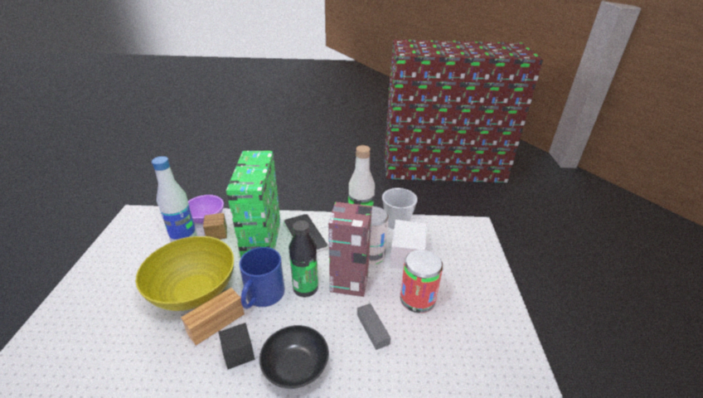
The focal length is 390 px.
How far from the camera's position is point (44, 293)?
185.9 cm

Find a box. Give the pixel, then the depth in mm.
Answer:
(349, 248), 740 mm

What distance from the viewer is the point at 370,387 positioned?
0.656m

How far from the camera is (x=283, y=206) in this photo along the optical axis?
8.023 feet

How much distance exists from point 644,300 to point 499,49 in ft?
5.158

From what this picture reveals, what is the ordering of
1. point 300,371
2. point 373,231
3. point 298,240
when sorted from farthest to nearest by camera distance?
point 373,231 → point 298,240 → point 300,371

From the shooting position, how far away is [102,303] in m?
0.789

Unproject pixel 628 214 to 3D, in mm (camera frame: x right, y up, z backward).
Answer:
(1730, -96, -2438)

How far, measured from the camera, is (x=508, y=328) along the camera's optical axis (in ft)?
2.479

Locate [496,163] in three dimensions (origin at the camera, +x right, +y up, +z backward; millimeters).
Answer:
(972, 237, -2625)

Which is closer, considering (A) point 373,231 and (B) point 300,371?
(B) point 300,371

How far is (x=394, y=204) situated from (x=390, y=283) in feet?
0.805

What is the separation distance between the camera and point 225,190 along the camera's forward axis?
2585mm

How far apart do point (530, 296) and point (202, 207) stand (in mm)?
1584

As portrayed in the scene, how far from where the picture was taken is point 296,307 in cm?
79.0

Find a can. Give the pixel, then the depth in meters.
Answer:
(420,281), 0.725 meters

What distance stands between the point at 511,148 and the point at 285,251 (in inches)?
81.95

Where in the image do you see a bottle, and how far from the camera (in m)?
[303, 260], 0.749 m

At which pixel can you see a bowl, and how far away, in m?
(205,206), 1.042 m

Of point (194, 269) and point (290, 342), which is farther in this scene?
point (194, 269)

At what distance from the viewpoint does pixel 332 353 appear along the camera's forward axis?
2.318 ft
